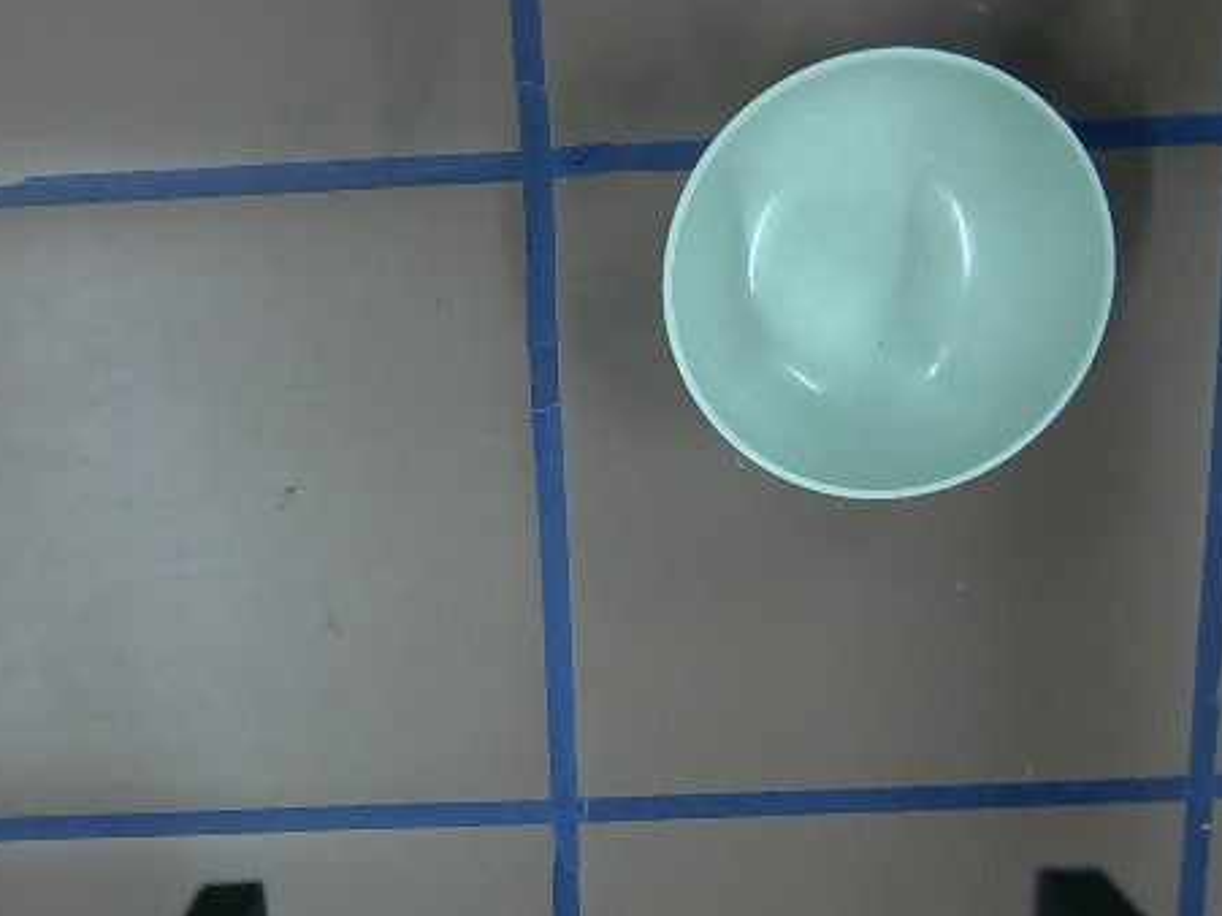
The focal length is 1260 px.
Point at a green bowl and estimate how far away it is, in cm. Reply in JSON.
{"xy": [890, 253], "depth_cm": 42.6}
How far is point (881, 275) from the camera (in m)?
0.43
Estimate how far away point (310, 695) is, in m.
0.47
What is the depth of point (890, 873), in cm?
48.1
